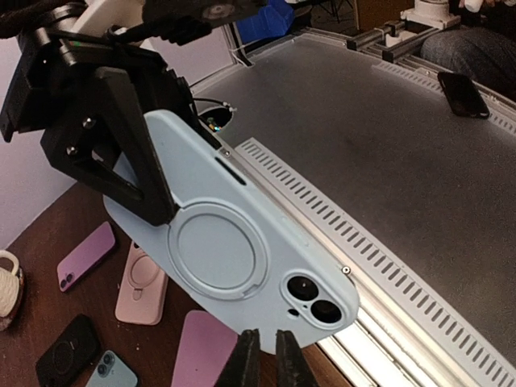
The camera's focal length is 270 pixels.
Suppose you stand behind the camera facing the same way. Which shoulder, right or left, is the teal phone closer to? left
If a pan meant to centre the teal phone went the wrong way, which edge of the view would the teal phone drift toward, right or left? left
